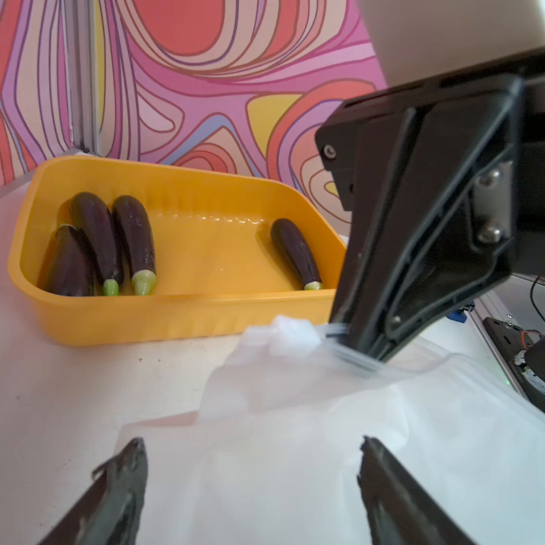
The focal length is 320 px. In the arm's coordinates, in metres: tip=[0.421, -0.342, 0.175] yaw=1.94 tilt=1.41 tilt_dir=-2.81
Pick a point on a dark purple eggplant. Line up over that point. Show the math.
Dark purple eggplant: pixel (289, 239)
Going straight down, the gripper lands: below the image
Gap right in the image: about 0.084 m
Gap up in the image: about 0.346 m
Image right, in the arm's axes = (cos(yaw), sin(yaw)) = (cos(1.94), sin(1.94)) = (-0.361, 0.933)
Image up, in the arm's axes = (-sin(yaw), cos(yaw)) = (-0.933, -0.361)
Move = gap right * image right + gap up * image up = 0.084 * (-0.361, 0.933) + 0.346 * (-0.933, -0.361) = (-0.353, -0.047) m
New position = tip + move = (0.421, -0.342) + (-0.353, -0.047) = (0.068, -0.389) m
Distance to move = sqrt((-0.353)^2 + (-0.047)^2) = 0.356 m
Lined up before the move (within 0.02 m)? 0.356 >= 0.02, so no
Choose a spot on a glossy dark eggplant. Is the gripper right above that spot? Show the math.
Glossy dark eggplant: pixel (91, 218)
Going straight down, the gripper lands: below the image
Gap right in the image: about -0.160 m
Gap up in the image: about 0.281 m
Image right, in the arm's axes = (cos(yaw), sin(yaw)) = (cos(1.94), sin(1.94)) = (-0.361, 0.933)
Image up, in the arm's axes = (-sin(yaw), cos(yaw)) = (-0.933, -0.361)
Move = gap right * image right + gap up * image up = -0.160 * (-0.361, 0.933) + 0.281 * (-0.933, -0.361) = (-0.204, -0.251) m
New position = tip + move = (0.421, -0.342) + (-0.204, -0.251) = (0.217, -0.593) m
Distance to move = sqrt((-0.204)^2 + (-0.251)^2) = 0.323 m
Lined up (within 0.02 m)? 0.323 >= 0.02, so no
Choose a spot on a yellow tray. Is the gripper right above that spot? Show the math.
Yellow tray: pixel (223, 261)
Going straight down, the gripper lands: below the image
Gap right in the image: about -0.002 m
Gap up in the image: about 0.310 m
Image right, in the arm's axes = (cos(yaw), sin(yaw)) = (cos(1.94), sin(1.94)) = (-0.361, 0.933)
Image up, in the arm's axes = (-sin(yaw), cos(yaw)) = (-0.933, -0.361)
Move = gap right * image right + gap up * image up = -0.002 * (-0.361, 0.933) + 0.310 * (-0.933, -0.361) = (-0.289, -0.114) m
New position = tip + move = (0.421, -0.342) + (-0.289, -0.114) = (0.132, -0.456) m
Distance to move = sqrt((-0.289)^2 + (-0.114)^2) = 0.311 m
Lined up (within 0.02 m)? 0.311 >= 0.02, so no
